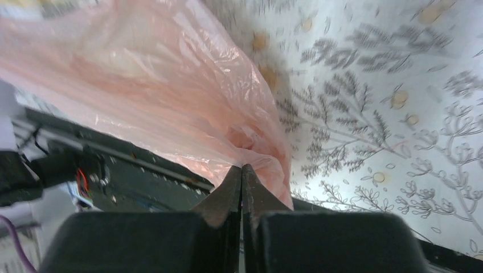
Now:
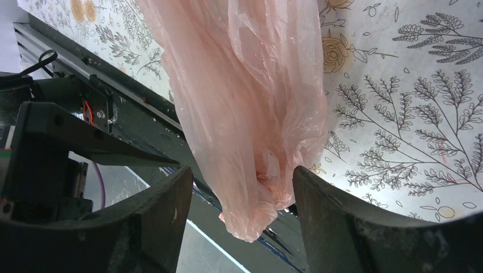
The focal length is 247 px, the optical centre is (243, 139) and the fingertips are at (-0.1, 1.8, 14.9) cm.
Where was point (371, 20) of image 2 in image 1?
[283, 52]
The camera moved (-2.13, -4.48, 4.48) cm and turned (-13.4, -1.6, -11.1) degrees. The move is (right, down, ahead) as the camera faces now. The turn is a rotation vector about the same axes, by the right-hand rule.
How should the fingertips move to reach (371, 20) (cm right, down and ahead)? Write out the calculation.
Same point in image 1: (283, 52)
Lens distortion: small
Corrected for the turn = (283, 52) rotated by (13.4, 1.6, 11.1) degrees = (319, -9)
Parallax in x = 319 - 371 = -52 px
Pixels from centre = 319 - 243 = 76 px
Depth = (focal length * move right - pixels from centre * move ahead) / parallax = (247 * (-2.13) - 76 * 4.48) / (-52) = (-526.11 - 340.48) / (-52) = -866.59 / (-52) = 16.7 cm
Right of the camera: about 8.7 cm
Down from the camera: about -8.2 cm
Offset = (right, down, depth) - fingertips = (8.7, -8.2, 16.7) - (-0.1, 1.8, 14.9) = (8.8, -10.0, 1.8) cm
Between the fingers? no
